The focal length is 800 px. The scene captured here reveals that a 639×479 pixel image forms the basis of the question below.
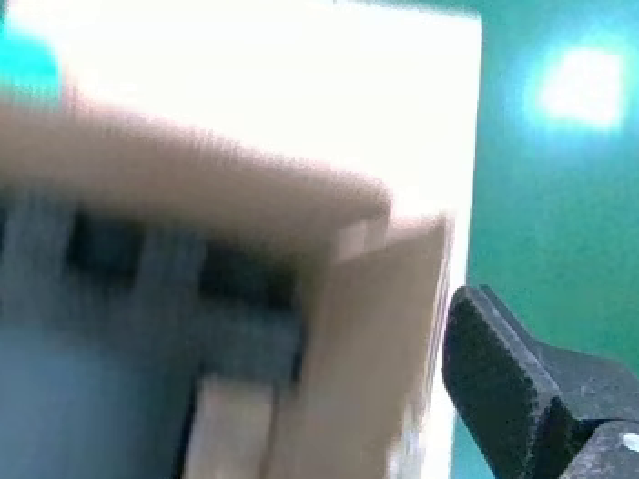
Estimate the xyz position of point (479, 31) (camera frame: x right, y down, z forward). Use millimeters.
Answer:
(89, -121, 497)

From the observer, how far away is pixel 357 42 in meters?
0.492

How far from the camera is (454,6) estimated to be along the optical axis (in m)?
0.501

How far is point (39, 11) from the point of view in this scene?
46.1 cm

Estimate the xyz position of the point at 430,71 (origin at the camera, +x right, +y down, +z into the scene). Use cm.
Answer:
(6.2, -9.8, 49.5)

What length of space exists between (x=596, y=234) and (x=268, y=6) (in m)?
0.227

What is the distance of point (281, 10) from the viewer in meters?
0.489

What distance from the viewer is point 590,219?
0.481 m

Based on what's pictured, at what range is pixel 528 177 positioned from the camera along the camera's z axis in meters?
0.479

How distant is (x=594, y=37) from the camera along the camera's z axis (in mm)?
498

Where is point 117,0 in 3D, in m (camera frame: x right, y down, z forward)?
(-0.122, -0.145, 0.470)

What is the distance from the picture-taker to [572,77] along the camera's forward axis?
0.492 metres

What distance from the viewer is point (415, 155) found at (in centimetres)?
48.4
